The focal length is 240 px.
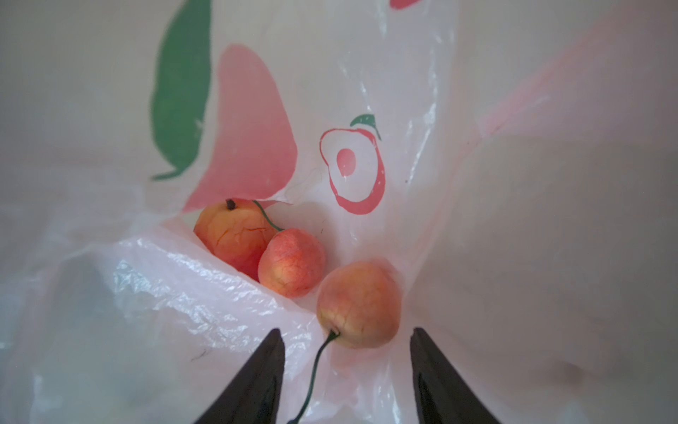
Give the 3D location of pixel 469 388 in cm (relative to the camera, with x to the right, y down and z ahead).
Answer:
(3.4, 4.7, 6.5)

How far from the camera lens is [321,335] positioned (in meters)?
0.139

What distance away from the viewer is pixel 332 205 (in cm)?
17.3

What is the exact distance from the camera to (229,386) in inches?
2.56

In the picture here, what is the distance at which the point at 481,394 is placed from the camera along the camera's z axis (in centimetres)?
12.3

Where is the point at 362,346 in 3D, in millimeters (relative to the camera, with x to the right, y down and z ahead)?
(8, 65, 118)

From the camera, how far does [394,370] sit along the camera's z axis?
0.135m

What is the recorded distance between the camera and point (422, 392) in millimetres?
81

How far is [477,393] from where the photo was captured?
12.4 centimetres

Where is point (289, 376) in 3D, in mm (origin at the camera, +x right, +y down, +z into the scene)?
(-35, 97, 145)

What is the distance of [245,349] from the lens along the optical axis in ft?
0.532

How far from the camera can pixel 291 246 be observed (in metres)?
0.149
